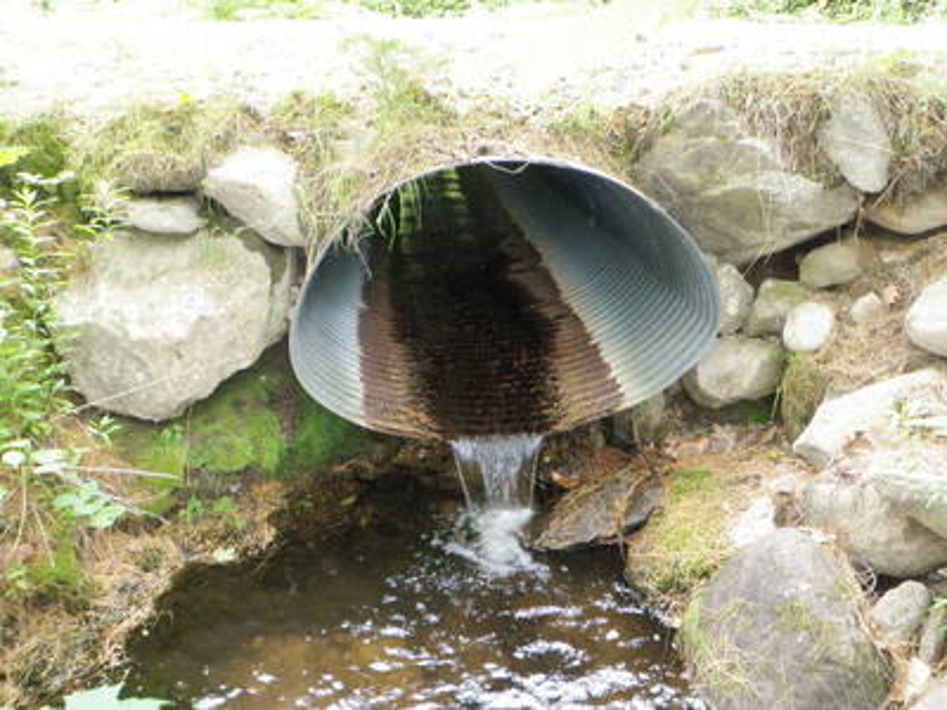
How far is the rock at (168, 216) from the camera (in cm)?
274.6
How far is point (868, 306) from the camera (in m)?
3.02
